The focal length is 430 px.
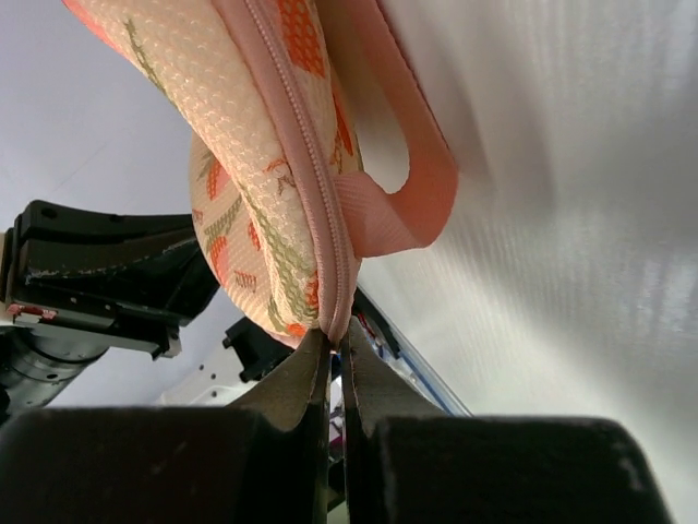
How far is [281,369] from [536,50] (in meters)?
0.077

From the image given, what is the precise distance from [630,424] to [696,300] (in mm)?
57

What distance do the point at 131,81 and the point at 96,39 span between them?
0.060 m

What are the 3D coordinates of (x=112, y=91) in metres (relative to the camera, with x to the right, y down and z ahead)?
(-0.325, -0.240, 0.583)

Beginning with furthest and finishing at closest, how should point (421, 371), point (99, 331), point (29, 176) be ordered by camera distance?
point (29, 176), point (421, 371), point (99, 331)

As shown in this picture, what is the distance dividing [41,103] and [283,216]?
2.034 feet

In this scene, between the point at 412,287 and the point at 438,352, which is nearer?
the point at 412,287

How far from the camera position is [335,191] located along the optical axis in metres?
0.111

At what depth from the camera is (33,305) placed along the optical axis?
205 millimetres

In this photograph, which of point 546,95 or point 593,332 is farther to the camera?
point 593,332

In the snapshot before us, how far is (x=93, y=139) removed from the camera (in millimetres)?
600

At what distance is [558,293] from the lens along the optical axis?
0.098 metres

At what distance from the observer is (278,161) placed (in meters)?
0.107

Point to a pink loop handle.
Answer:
(420, 187)

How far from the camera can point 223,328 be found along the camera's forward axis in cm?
83.3

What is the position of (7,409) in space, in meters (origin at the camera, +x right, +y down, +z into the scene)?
(-0.220, 0.093, 0.272)

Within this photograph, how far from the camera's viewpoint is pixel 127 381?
790mm

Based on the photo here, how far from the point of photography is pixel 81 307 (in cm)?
22.2
